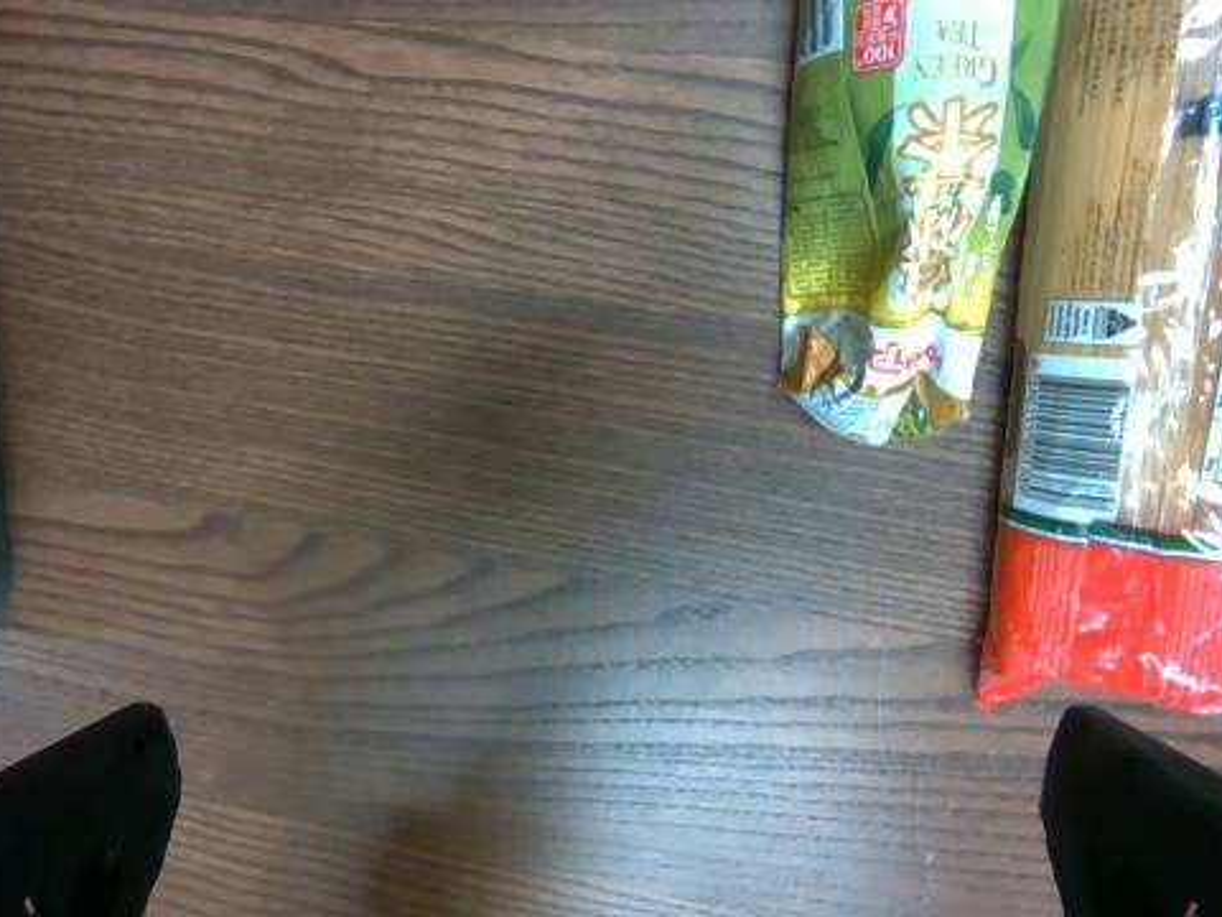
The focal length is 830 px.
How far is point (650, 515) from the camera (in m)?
0.273
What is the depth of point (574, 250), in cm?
25.6
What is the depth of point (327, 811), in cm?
32.1
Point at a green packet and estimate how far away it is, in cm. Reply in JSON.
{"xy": [925, 72], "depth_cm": 18.6}
